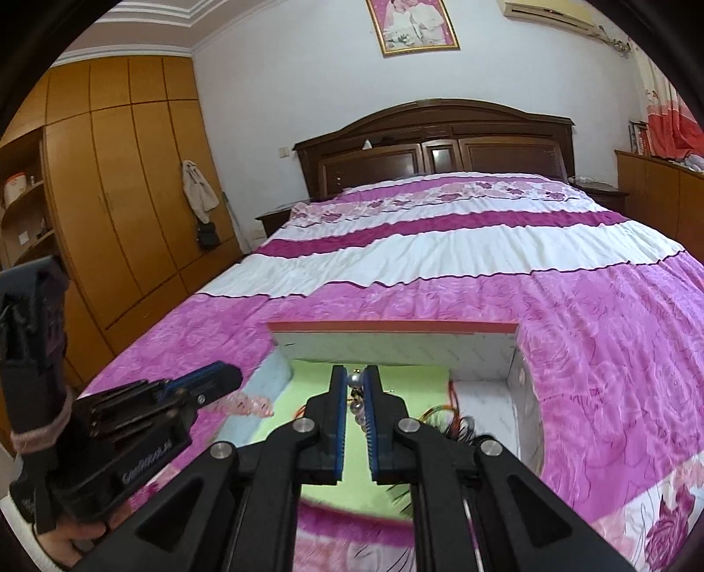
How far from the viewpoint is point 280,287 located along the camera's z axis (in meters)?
0.616

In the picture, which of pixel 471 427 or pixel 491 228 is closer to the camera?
pixel 471 427

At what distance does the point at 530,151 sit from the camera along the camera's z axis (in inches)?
49.11

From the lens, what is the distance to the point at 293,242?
0.998 meters

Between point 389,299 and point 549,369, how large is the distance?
0.895 feet

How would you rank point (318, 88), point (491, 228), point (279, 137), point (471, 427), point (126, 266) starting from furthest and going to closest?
point (279, 137), point (318, 88), point (126, 266), point (491, 228), point (471, 427)

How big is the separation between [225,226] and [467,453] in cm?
256.4

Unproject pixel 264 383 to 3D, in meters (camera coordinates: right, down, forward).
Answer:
(-0.103, 0.091, 0.297)

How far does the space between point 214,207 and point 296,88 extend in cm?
120.5

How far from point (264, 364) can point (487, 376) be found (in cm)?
25.0

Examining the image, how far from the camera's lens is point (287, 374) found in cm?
33.6

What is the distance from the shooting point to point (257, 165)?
1.952 metres

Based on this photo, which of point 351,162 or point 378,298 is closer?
point 378,298

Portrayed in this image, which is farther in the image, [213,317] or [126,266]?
[126,266]

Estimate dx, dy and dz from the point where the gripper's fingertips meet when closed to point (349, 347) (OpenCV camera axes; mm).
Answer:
(-4, 8, 160)

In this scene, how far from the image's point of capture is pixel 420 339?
0.250 m

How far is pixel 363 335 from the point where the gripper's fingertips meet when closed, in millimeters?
142

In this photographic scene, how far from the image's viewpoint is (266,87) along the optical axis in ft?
5.062

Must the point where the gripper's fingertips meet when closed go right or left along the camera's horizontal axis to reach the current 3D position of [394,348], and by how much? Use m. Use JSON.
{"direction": "right", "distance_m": 0.041}

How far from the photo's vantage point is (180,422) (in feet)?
0.325

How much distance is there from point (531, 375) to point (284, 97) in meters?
2.266

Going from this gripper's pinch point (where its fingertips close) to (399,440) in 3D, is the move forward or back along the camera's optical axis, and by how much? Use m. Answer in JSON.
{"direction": "back", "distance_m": 0.058}

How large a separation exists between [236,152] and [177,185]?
23.00 inches

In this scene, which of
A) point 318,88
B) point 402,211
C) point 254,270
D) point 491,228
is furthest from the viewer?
point 318,88

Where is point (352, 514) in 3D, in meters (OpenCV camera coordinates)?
(0.000, 0.139, 0.141)

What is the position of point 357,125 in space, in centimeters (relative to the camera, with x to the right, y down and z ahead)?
(3.2, -125.2, 157.0)

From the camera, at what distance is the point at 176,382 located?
14.6 cm
